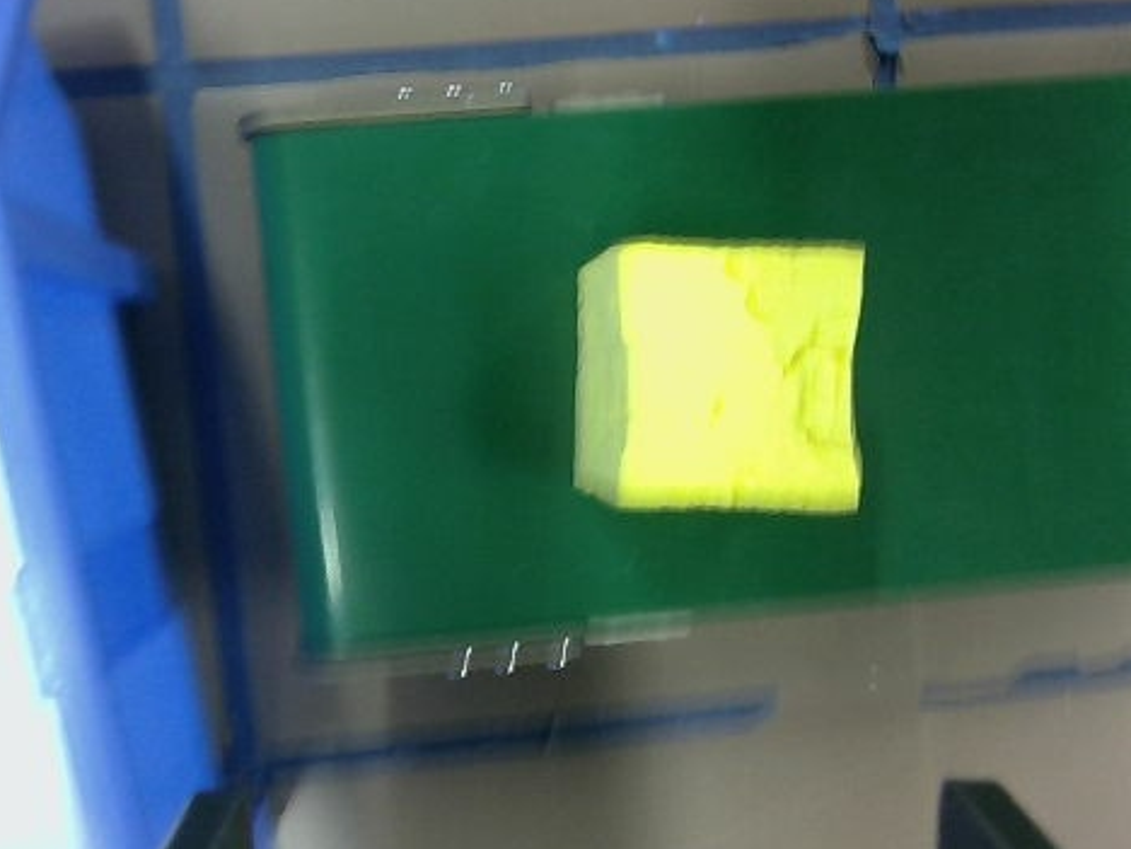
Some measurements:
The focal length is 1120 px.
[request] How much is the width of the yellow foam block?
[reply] 2.8 inches
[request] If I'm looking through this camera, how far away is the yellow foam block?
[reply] 10.9 inches
